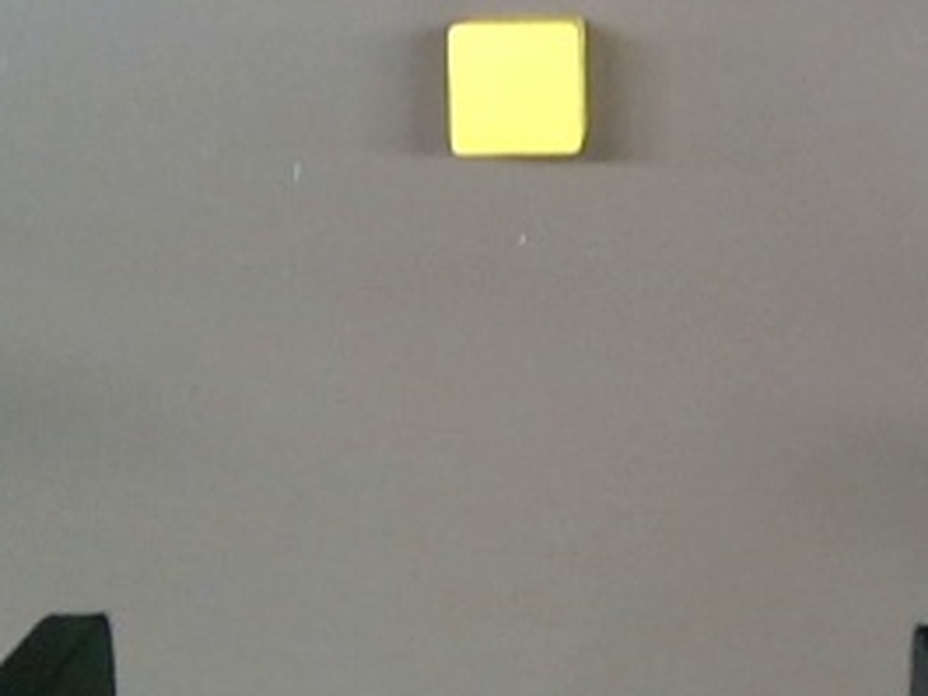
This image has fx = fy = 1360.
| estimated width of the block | 2.0 in |
